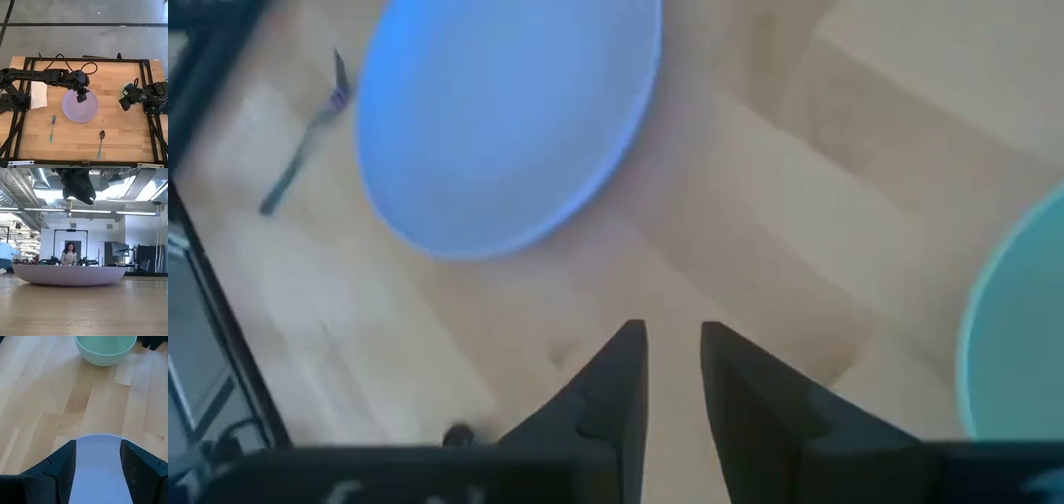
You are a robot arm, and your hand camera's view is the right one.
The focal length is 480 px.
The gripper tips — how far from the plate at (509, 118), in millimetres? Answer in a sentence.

Right now, the plate at (509, 118) is 280 mm from the gripper tips.

